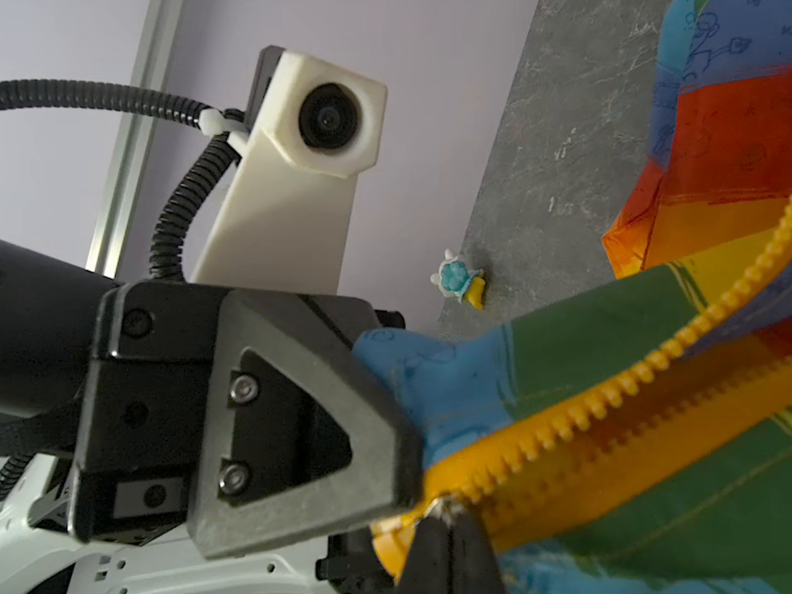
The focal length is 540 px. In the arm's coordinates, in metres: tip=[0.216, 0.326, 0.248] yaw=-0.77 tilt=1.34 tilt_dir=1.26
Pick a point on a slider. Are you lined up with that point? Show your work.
Slider: pixel (442, 507)
Where the gripper would land if lowered vertically: (515, 551)
Offset right in the picture ≈ 0.006 m, ignoring height (the point only appears left of the landing spot because of the viewpoint)
Offset up in the picture ≈ 0.005 m
Picture right, in the arm's axes = (cos(yaw), sin(yaw)) = (cos(-0.77), sin(-0.77)) = (0.718, -0.696)
Picture up, in the arm's axes = (-sin(yaw), cos(yaw)) = (0.696, 0.718)
Move = offset right × picture right + offset up × picture up = 0.006 × (0.718, -0.696) + 0.005 × (0.696, 0.718) = (0.008, -0.001) m
New position = tip + move = (0.216, 0.326) + (0.008, -0.001) = (0.224, 0.325) m
Length of the move = √(0.008² + (-0.001)²) = 0.008 m
Lined up (within 0.02 m)? 0.008 < 0.02, so yes
